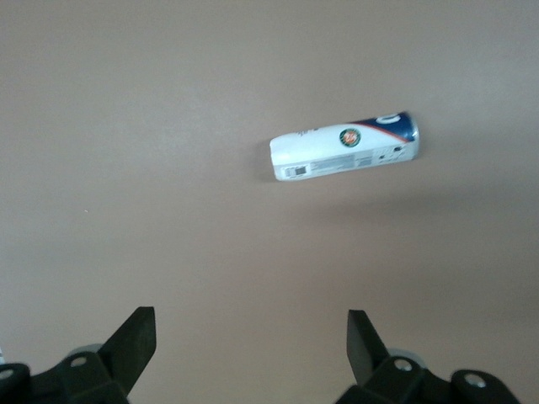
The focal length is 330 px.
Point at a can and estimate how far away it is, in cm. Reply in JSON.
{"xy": [386, 139], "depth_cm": 46.4}
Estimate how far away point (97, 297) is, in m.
0.631
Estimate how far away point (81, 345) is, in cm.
65.4
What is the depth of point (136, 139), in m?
0.566
